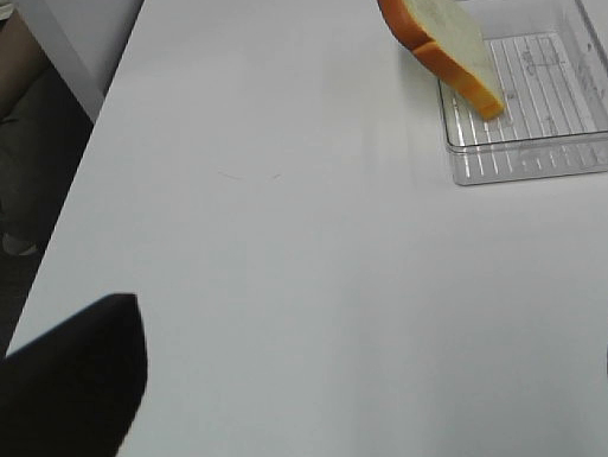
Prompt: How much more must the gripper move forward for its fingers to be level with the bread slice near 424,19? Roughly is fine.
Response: Something like 34 cm.

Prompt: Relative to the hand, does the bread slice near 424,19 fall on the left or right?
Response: Easy: right.

